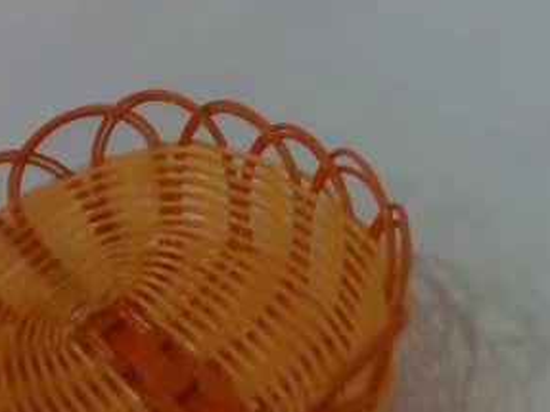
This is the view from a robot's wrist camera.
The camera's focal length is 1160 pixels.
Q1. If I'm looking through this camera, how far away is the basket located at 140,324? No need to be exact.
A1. Approx. 354 millimeters

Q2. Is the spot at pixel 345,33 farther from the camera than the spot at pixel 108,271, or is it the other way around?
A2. The spot at pixel 345,33

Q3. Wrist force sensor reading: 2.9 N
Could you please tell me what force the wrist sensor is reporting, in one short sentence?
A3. The wrist force sensor is reporting 2.9 N.

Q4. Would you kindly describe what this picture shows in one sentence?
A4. The picture shows part of a woven orange and yellow basket with a looped rim, resting on a plain pale surface.

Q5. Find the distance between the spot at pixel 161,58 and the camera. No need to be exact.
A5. Approx. 555 millimeters

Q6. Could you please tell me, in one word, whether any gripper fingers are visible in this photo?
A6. No

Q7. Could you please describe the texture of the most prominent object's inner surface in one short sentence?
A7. It has a woven texture, with thin strands running in curved rings across wider radiating bands.

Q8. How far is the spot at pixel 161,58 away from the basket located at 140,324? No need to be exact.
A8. Approx. 228 millimeters

